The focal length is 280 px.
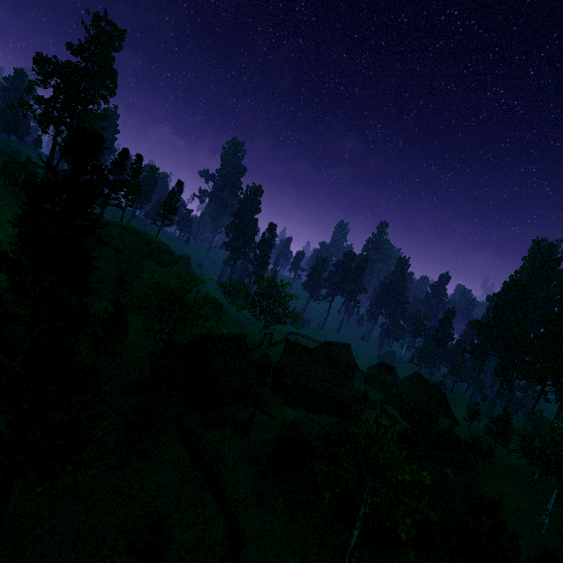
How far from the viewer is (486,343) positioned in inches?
3010

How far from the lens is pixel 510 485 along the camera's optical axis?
1684 inches

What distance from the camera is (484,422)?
228 feet

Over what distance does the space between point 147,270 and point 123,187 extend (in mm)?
19702

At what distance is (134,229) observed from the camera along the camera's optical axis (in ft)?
211

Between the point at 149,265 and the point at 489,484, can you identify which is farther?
the point at 149,265

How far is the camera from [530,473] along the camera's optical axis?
159ft

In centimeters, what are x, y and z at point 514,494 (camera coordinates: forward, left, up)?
(4089, -3348, -3075)

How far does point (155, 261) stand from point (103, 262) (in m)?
16.0

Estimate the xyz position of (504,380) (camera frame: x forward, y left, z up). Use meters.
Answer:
(70.47, -55.30, -24.67)

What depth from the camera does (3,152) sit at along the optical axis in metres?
76.1

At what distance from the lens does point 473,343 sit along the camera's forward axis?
75.7 m

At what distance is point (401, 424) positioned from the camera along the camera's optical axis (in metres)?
52.0

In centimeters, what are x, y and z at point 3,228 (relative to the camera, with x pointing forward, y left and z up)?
(4650, 4594, 870)

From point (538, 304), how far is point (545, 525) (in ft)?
214

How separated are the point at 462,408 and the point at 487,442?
18.0 meters

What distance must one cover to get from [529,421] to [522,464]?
2379 cm

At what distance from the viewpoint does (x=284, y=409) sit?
40451mm

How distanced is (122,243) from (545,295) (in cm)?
10940
